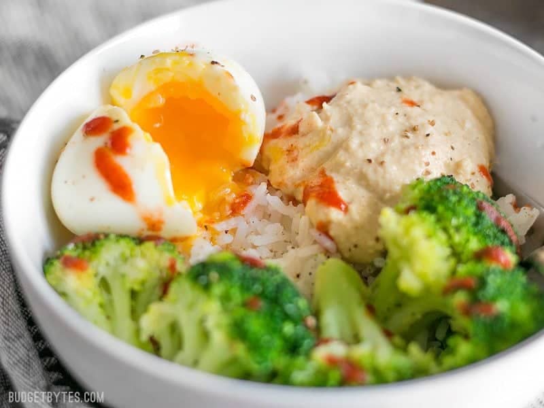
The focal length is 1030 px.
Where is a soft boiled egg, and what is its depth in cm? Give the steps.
Location: (162, 148)
Edges: (64, 224), (251, 79)
Size in pixels = √((251 − 64)² + (224 − 79)²) = 237 px
Actual size ≈ 6.4 cm
Distance = focal length × actual size / size in pixels = 1030 × 6.4 / 237 = 27.8 cm
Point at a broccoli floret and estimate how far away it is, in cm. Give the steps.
Location: (231, 319)
Edges: (145, 313), (310, 324)
Size in pixels = √((310 − 145)² + (324 − 313)²) = 165 px
Actual size ≈ 3.5 cm
Distance = focal length × actual size / size in pixels = 1030 × 3.5 / 165 = 21.8 cm
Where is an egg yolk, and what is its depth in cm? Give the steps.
Location: (194, 139)
Edges: (164, 84), (220, 189)
Size in pixels = √((220 − 164)² + (189 − 84)²) = 119 px
Actual size ≈ 3.2 cm
Distance = focal length × actual size / size in pixels = 1030 × 3.2 / 119 = 27.7 cm
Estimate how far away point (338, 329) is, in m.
0.227
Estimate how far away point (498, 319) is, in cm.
22.0
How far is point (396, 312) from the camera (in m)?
0.235
